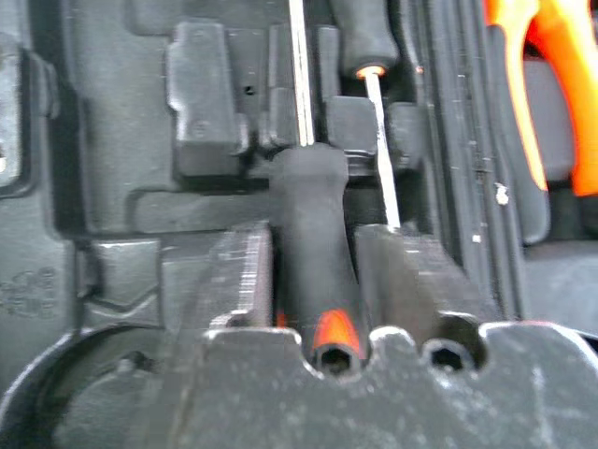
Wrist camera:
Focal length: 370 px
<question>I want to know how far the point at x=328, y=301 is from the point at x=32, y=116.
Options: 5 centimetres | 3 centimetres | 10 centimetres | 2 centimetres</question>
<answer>10 centimetres</answer>
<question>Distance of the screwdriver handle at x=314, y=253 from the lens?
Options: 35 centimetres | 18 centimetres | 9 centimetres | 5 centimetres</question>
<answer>9 centimetres</answer>
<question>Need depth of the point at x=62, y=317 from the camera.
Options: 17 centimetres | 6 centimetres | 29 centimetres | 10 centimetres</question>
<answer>10 centimetres</answer>
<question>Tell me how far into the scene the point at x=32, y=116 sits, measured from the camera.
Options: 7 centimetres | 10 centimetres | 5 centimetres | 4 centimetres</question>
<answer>10 centimetres</answer>
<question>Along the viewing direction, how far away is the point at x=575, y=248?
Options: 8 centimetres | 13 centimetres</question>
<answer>13 centimetres</answer>
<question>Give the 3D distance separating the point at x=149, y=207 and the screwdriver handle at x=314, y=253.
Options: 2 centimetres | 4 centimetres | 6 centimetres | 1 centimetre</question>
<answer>6 centimetres</answer>
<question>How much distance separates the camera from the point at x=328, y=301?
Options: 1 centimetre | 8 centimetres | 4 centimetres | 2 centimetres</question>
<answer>8 centimetres</answer>
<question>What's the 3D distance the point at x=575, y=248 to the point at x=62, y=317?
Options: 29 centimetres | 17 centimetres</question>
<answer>17 centimetres</answer>
